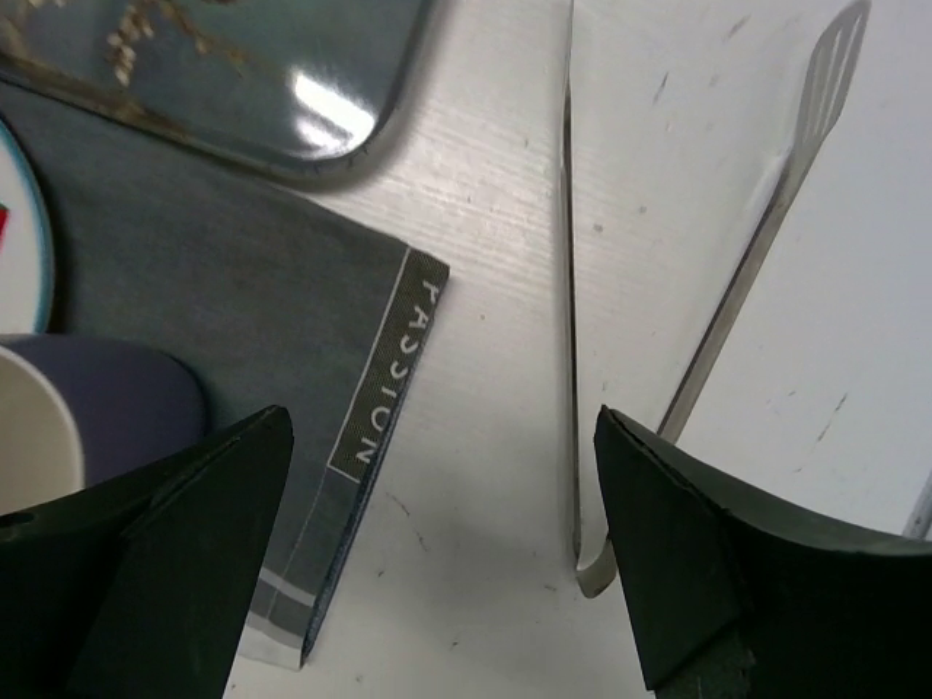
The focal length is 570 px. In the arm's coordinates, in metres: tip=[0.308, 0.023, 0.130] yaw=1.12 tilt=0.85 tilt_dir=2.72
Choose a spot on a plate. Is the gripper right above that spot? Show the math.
Plate: at (24, 219)
Going straight down, the gripper lands at: (459, 382)
Gap right in the picture ≈ -0.200 m
Gap up in the picture ≈ 0.073 m
Picture right, in the arm's axes = (cos(yaw), sin(yaw)) = (cos(1.12), sin(1.12)) = (0.436, 0.900)
Picture up, in the arm's axes = (-sin(yaw), cos(yaw)) = (-0.900, 0.436)
Move = gap right · picture right + gap up · picture up = -0.200 · (0.436, 0.900) + 0.073 · (-0.900, 0.436) = (-0.153, -0.148) m
Goal = tip + move = (0.308, 0.023) + (-0.153, -0.148) = (0.155, -0.125) m
Length of the move = √((-0.153)² + (-0.148)²) = 0.213 m
Lined up (within 0.02 m)? 0.213 ≥ 0.02, so no
